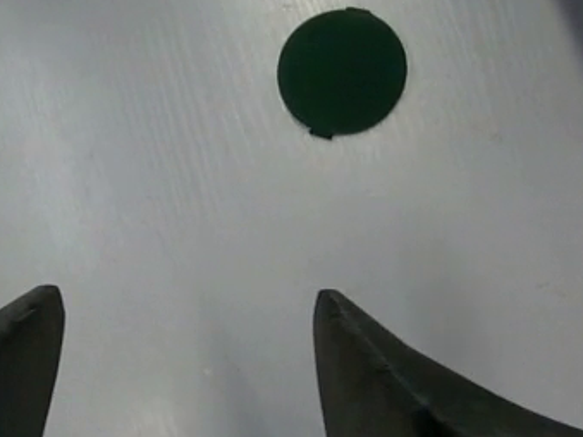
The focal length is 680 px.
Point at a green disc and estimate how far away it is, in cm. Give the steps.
Pixel: (343, 61)
Opposite edges: (296, 117), (387, 26)
Size in the image = √((387 − 296)² + (117 − 26)²) = 129 px
Actual size ≈ 5.3 cm
Depth = focal length × actual size / size in the image = 680 × 5.3 / 129 = 27.9 cm
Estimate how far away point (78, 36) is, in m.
0.31
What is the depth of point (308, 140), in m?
0.29
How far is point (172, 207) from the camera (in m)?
0.31
